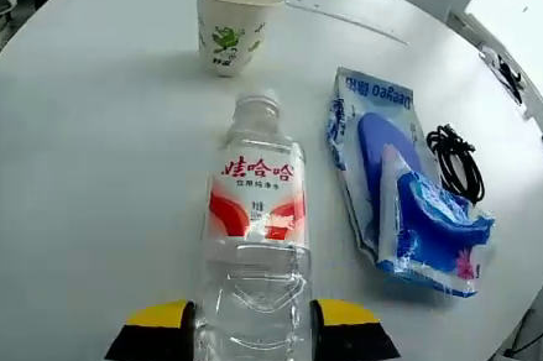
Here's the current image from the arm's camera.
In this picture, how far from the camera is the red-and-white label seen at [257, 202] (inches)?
About 4.6 inches from the camera.

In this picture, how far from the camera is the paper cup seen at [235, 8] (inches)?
About 6.4 inches from the camera.

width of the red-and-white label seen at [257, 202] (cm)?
Around 4.4 centimetres across.

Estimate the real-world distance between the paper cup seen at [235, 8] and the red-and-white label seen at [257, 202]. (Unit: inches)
Looks like 5.9 inches.

